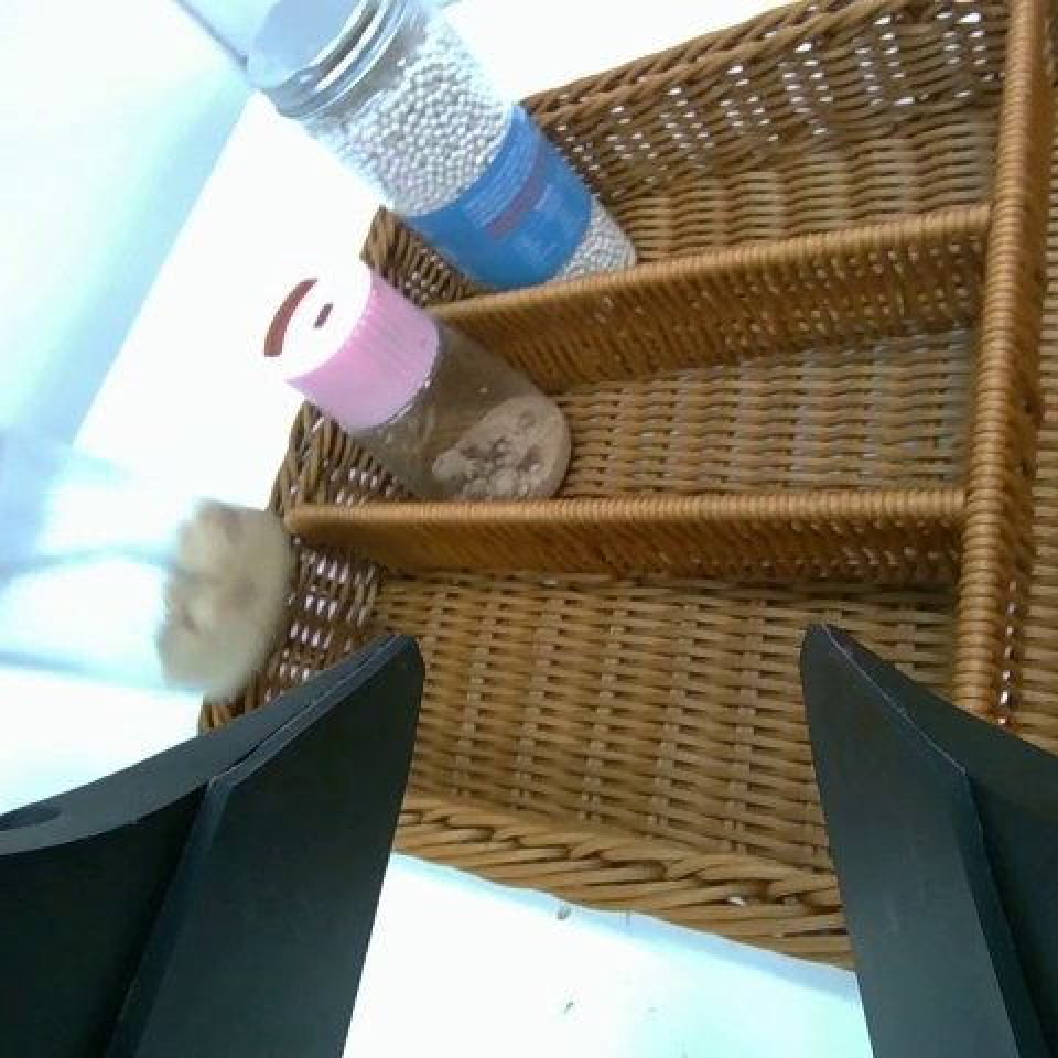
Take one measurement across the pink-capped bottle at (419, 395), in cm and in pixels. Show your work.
Actual span ≈ 5.3 cm
Edge pixels: (373, 458), (464, 336)
Span in pixels = √((464 − 373)² + (458 − 336)²) = 152 px
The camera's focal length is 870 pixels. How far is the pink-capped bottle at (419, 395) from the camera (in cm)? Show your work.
Depth = focal length × actual span ÷ span in pixels = 870 × 5.3 ÷ 152 = 30.3 cm
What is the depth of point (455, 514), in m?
0.28
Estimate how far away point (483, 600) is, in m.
0.34
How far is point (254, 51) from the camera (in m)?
0.27
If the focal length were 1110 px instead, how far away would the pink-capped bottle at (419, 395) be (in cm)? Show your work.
Depth = focal length × actual span ÷ span in pixels = 1110 × 5.3 ÷ 152 = 38.7 cm
